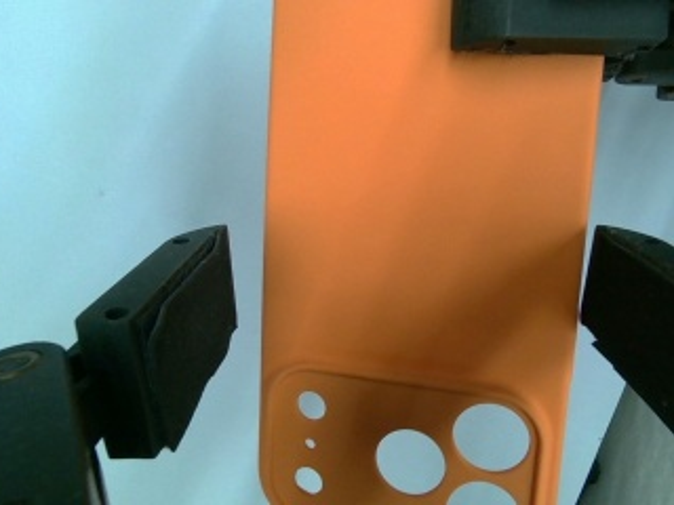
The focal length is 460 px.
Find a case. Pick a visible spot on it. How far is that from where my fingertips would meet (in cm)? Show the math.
Where the fingertips would meet: pixel (421, 260), depth ≈ 11.2 cm
Case: pixel (430, 232), depth ≈ 10.1 cm
Ahead = object depth - fingertip depth = 10.1 - 11.2 = -1.1 cm
Right of the fingertips ≈ 0.1 cm
Down from the fingertips ≈ -0.6 cm
Distance = sqrt(ahead^2 + right^2 + down^2) = sqrt((-1.1)^2 + 0.1^2 + (-0.6)^2) = 1.3 cm
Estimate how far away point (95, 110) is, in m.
0.181
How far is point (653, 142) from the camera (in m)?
0.245
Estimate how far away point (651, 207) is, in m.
0.245
